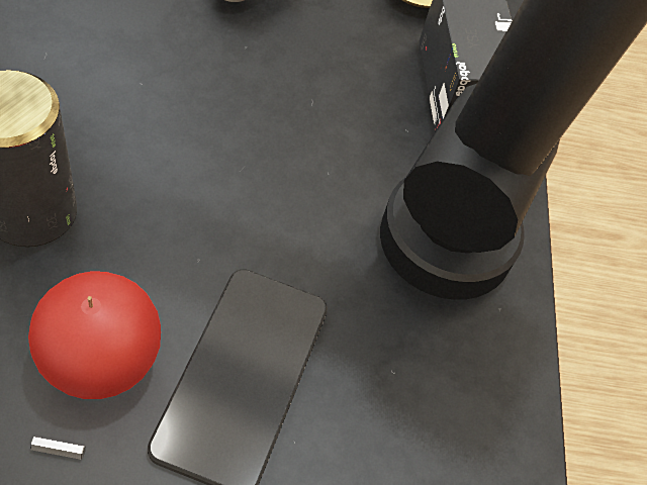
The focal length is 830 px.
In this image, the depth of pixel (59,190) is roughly 57.7 cm.
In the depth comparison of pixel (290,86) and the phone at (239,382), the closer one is the phone at (239,382).
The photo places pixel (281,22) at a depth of 78.4 cm.
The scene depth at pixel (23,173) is 53.8 cm.
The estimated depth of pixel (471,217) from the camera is 56.2 cm.
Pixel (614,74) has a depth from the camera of 219.1 cm.
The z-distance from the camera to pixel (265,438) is 54.8 cm.
